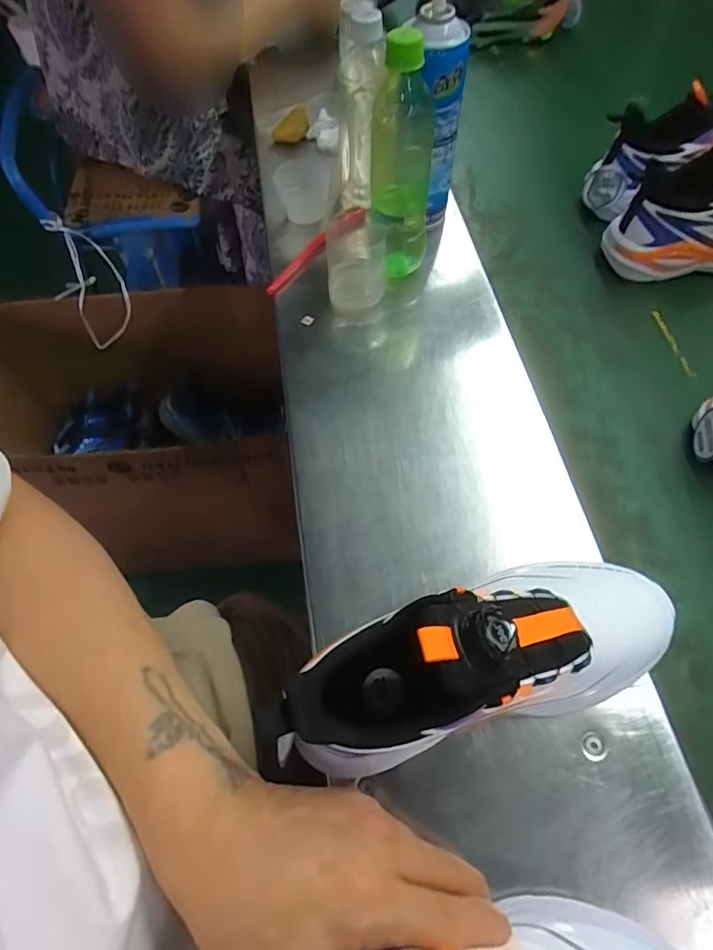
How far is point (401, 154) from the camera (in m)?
0.484
